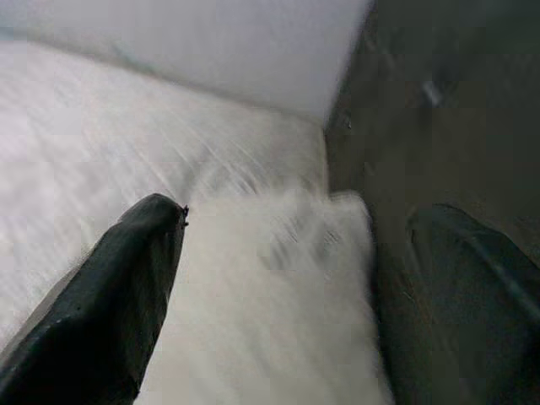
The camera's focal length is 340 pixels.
* **pixel (299, 275) camera range:** 14.4 inches.
* **pixel (267, 183) range from camera:** 33.7 inches.
* **pixel (79, 135) z distance from camera:** 32.5 inches.
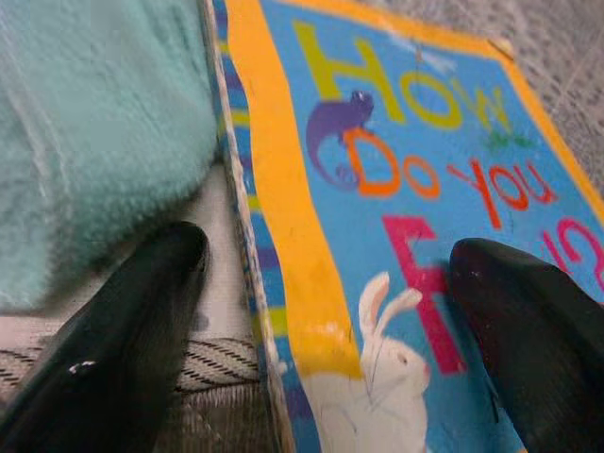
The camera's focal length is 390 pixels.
* **pixel (369, 28) camera range:** 6.1 inches.
* **pixel (472, 313) range from camera:** 3.6 inches.
* **pixel (40, 287) z distance from camera:** 2.9 inches.
